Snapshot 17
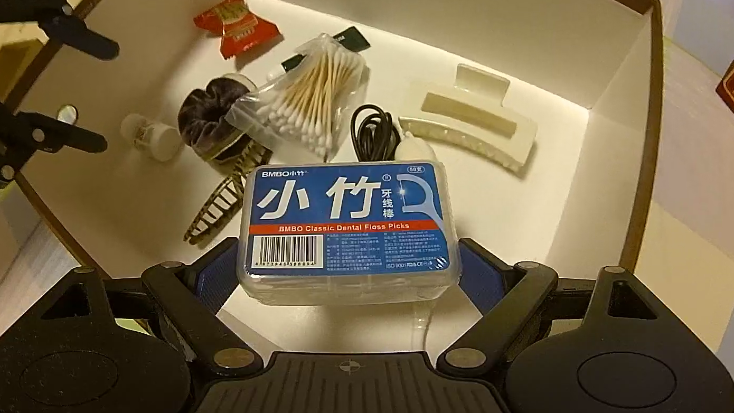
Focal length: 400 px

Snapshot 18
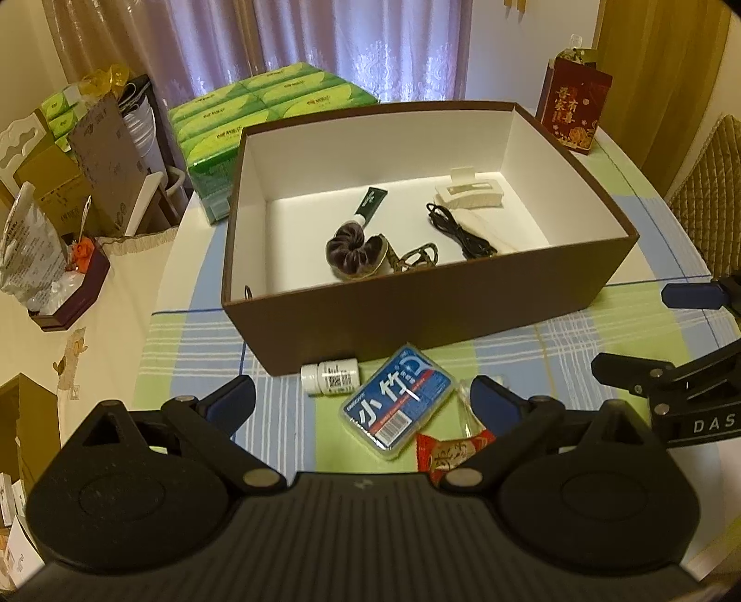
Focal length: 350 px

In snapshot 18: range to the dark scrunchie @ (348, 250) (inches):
13.1
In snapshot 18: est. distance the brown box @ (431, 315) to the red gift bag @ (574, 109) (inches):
18.7
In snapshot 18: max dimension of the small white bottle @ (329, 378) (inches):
1.9
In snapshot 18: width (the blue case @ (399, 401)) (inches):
2.2
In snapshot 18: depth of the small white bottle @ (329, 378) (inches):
10.6
